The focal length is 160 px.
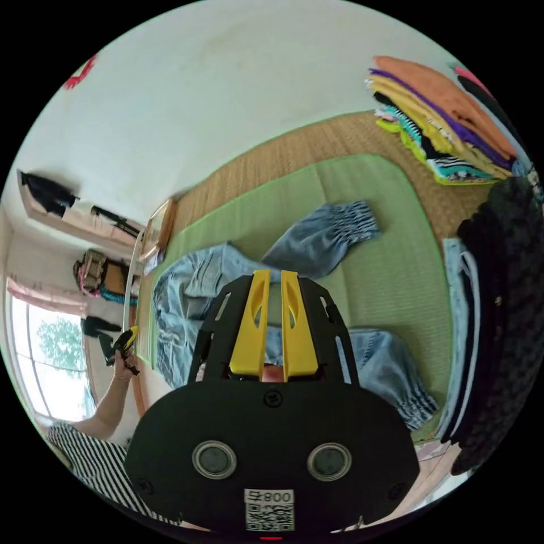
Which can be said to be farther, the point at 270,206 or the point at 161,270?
the point at 161,270

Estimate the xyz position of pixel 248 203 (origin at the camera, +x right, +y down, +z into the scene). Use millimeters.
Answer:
(-88, -248, 506)

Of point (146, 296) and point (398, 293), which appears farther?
point (146, 296)

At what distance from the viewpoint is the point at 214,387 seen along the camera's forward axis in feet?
0.152

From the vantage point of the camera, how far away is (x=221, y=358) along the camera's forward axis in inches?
2.41

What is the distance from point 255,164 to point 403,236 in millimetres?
575

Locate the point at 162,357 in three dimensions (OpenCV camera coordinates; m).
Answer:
(-0.503, 0.367, 0.559)

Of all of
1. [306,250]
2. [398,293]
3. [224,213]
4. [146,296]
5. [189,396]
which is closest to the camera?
[189,396]

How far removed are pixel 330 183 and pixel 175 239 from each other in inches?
29.83

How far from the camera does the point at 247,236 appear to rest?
47.3cm

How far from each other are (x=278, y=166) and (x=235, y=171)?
0.747 feet

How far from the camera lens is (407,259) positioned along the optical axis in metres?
0.254

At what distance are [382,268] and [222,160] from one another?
806 millimetres

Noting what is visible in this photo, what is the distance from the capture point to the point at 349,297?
29.9 cm

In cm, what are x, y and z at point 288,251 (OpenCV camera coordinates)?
(3.2, -5.8, 36.9)

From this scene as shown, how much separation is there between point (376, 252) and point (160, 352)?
0.889 meters

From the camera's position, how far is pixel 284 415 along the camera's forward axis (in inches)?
1.57

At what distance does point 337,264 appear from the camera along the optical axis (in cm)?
32.4

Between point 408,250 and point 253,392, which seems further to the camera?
point 408,250

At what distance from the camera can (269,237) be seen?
43.1 centimetres

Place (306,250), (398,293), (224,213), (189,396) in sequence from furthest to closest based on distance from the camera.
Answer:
(224,213) → (306,250) → (398,293) → (189,396)

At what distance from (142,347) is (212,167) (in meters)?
1.124

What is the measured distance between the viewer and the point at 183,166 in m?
0.627
